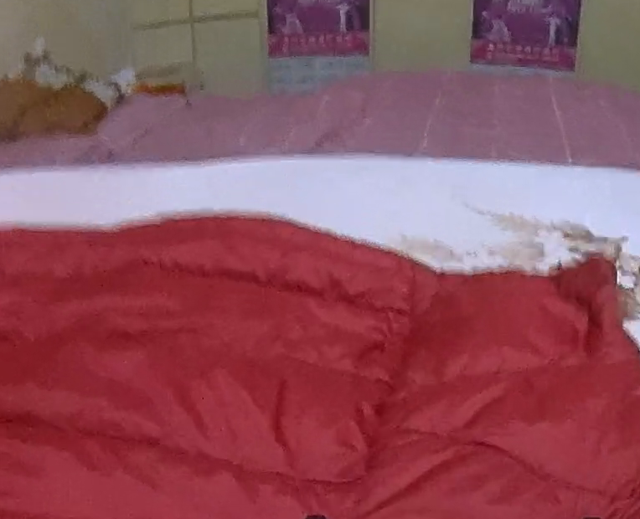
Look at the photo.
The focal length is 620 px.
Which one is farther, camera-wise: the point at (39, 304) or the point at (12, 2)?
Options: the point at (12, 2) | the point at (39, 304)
the point at (12, 2)
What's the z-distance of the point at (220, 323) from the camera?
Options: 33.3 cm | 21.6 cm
21.6 cm
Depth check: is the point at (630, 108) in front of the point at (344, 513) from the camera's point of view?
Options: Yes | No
No
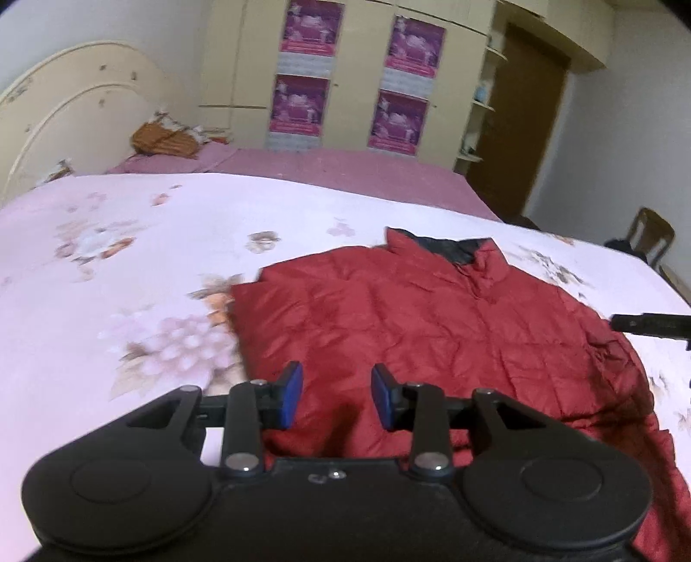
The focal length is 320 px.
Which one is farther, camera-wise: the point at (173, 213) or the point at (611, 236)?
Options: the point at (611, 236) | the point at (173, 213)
the point at (611, 236)
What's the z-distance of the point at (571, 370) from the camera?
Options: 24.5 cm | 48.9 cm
24.5 cm
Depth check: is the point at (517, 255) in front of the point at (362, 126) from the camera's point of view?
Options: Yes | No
Yes
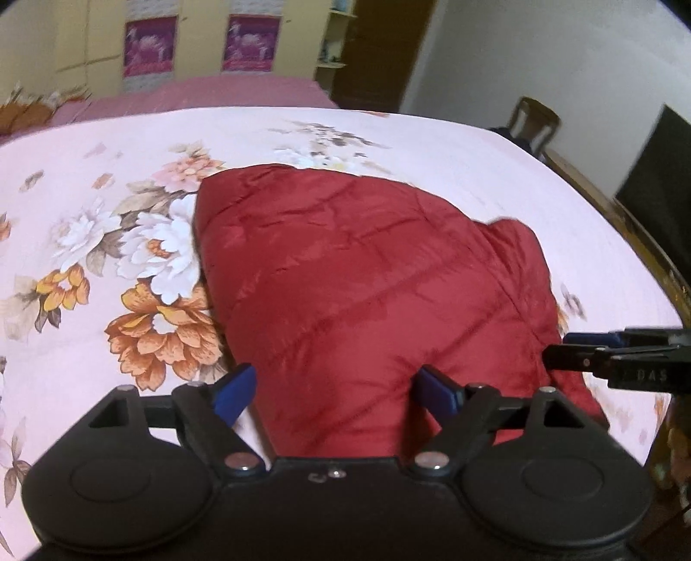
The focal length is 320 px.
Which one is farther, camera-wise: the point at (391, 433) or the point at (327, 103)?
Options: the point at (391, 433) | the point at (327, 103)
the point at (327, 103)
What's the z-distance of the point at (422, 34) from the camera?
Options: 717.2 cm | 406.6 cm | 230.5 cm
230.5 cm
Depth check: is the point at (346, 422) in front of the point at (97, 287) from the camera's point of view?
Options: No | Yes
Yes
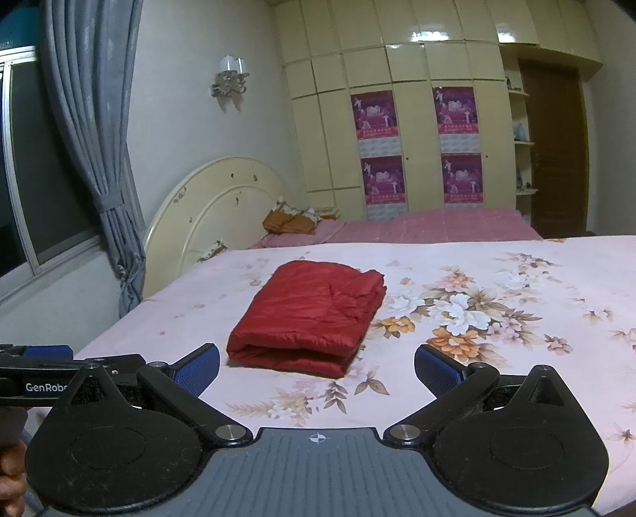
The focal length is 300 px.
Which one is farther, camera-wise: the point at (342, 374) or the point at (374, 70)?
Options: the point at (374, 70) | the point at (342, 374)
the point at (374, 70)
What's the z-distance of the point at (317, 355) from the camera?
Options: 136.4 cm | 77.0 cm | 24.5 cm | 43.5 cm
43.5 cm
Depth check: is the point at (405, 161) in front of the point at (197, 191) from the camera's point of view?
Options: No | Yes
No
